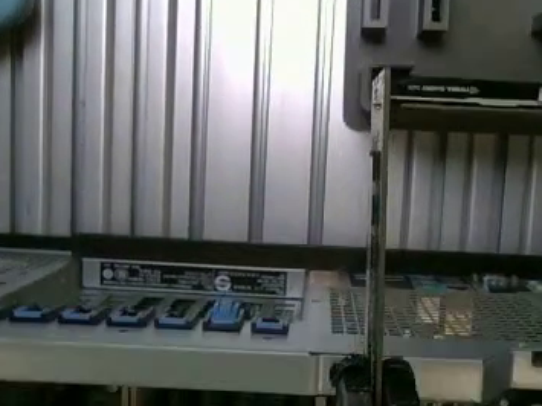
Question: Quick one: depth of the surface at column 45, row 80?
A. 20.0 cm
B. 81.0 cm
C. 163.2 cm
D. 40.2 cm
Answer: D

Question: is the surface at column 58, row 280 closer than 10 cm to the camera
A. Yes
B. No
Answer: B

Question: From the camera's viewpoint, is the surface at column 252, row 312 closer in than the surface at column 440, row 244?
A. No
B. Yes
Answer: B

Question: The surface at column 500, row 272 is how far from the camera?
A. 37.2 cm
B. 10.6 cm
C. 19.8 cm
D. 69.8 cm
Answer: A

